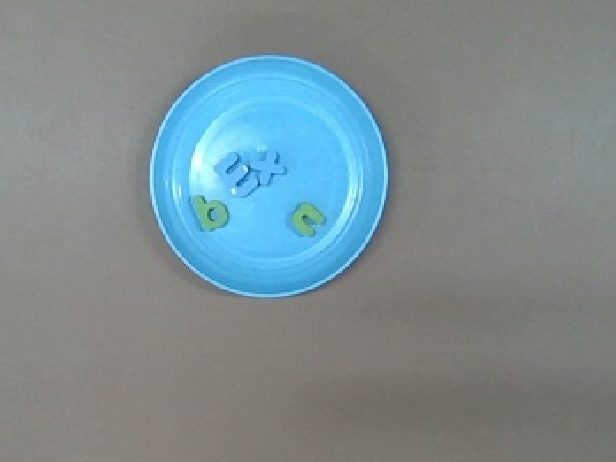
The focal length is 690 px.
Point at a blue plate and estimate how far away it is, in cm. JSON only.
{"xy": [268, 156], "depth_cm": 59.1}
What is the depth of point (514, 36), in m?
0.575
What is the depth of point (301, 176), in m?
0.595
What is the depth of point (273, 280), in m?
0.600
